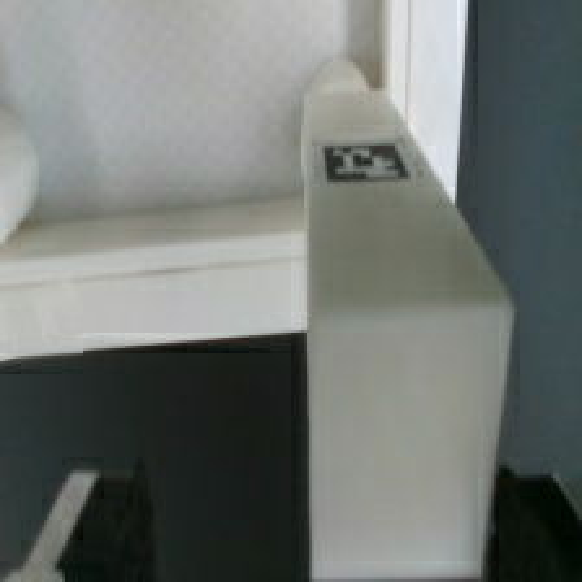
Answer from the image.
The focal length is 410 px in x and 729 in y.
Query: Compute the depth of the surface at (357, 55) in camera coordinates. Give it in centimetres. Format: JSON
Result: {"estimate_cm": 18.4}
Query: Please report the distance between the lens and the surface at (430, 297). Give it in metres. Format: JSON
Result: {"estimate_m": 0.066}
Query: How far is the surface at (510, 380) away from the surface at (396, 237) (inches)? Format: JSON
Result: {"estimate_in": 7.3}
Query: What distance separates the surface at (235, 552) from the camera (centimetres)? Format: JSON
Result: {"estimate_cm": 27.1}
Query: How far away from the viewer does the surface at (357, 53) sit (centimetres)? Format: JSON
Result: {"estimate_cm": 18.4}
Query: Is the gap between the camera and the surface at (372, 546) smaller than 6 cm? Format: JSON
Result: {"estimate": false}
